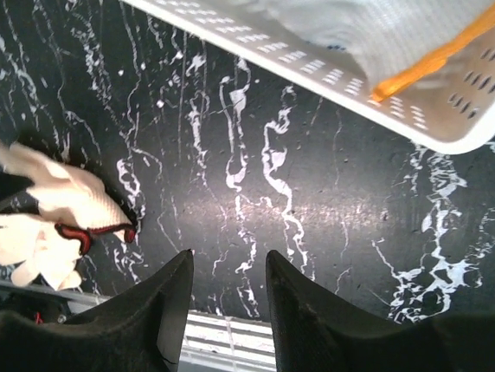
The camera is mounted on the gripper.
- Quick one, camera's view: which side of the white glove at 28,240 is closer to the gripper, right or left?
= right
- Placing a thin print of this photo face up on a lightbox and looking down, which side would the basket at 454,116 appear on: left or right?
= right
